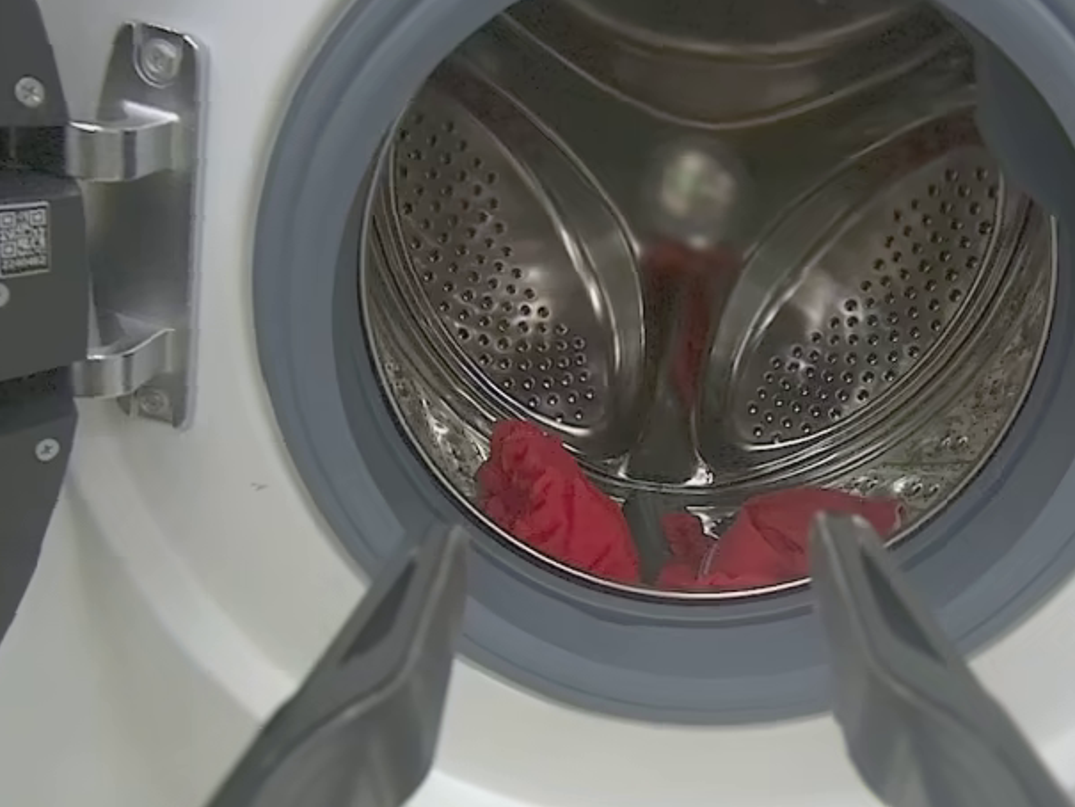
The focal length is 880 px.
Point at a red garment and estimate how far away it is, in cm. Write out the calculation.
Pixel: (548, 507)
Edges: (489, 453), (637, 564)
Size in pixels = sqrt((637 - 489)^2 + (564 - 453)^2) = 185 px
Actual size: about 12.6 cm
Depth = focal length * actual size / size in pixels = 880 * 12.6 / 185 = 59.9 cm
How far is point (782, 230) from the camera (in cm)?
69.0
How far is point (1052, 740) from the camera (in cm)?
41.0
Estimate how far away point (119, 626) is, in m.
0.38
